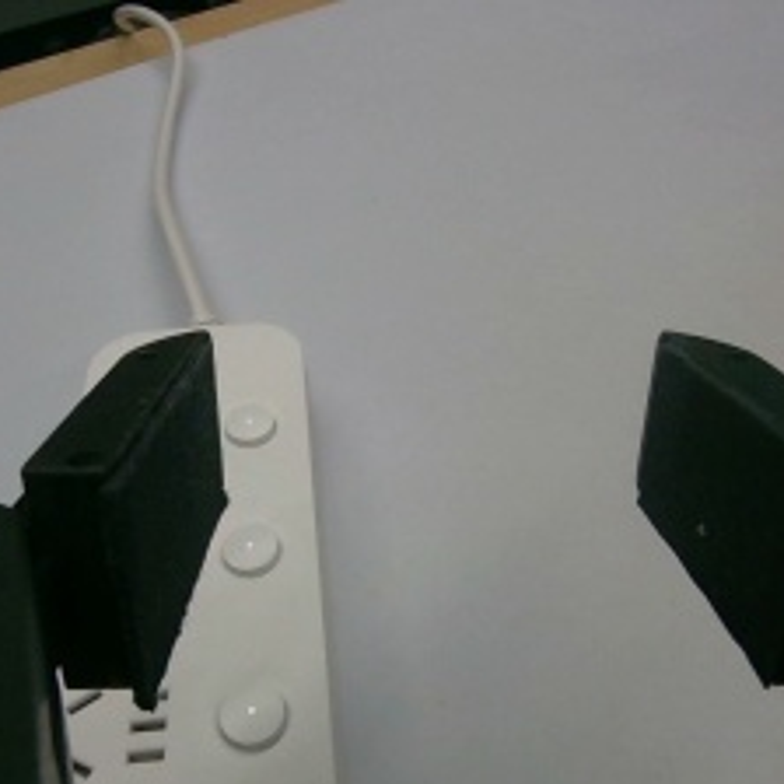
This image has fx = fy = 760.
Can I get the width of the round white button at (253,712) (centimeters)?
1.4 cm

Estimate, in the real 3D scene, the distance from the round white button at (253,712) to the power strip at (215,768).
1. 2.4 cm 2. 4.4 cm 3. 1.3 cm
3

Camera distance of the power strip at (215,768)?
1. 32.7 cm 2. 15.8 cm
2

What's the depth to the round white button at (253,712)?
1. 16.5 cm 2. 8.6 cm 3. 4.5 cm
1

